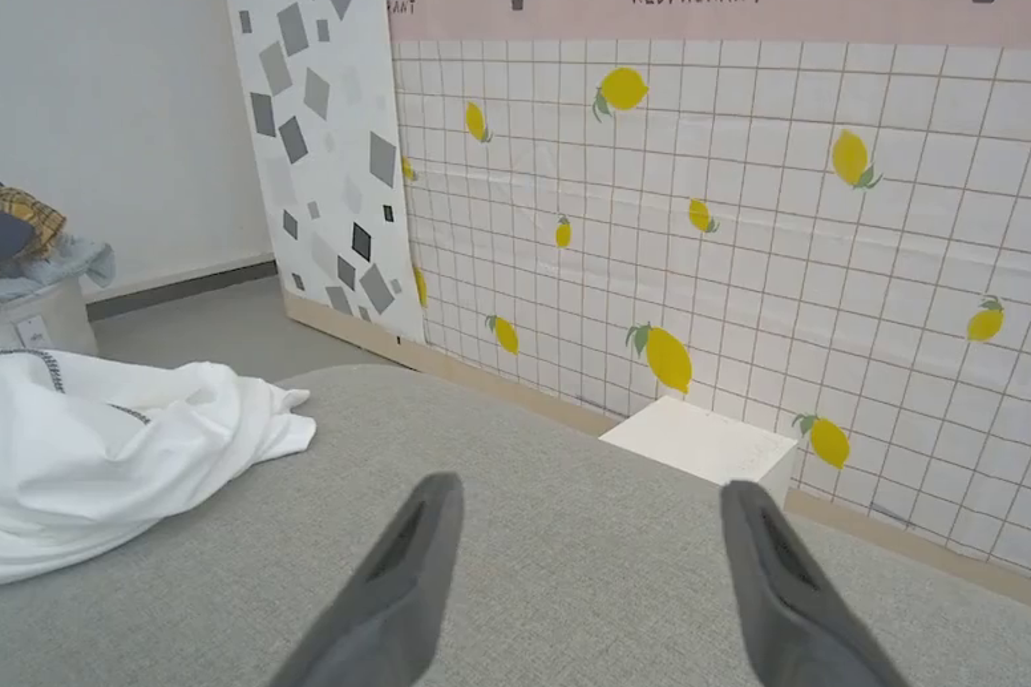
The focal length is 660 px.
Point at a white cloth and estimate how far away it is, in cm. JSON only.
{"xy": [51, 479], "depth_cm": 31.3}
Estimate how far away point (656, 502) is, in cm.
40.5
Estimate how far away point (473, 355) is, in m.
1.30
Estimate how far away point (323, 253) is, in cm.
148.3
